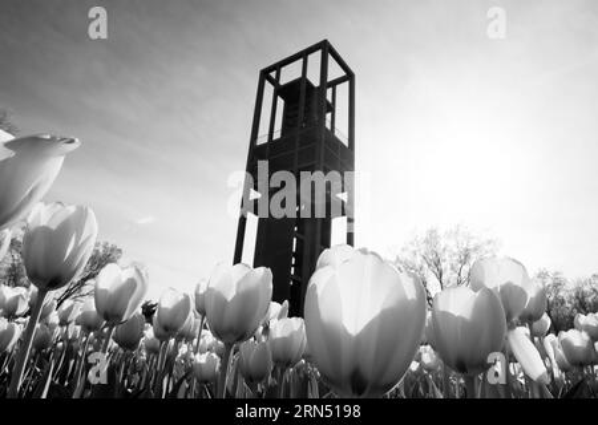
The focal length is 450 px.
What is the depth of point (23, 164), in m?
0.203
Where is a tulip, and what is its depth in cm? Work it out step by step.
Location: (363, 322)
Edges: (355, 250), (370, 396)
Size in the image = √((370 - 355)² + (396 - 250)²) = 147 px
Actual size ≈ 6.8 cm
Distance = focal length × actual size / size in the image = 450 × 6.8 / 147 = 20.8 cm
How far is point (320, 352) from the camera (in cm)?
21.0
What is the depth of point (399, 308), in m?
0.205
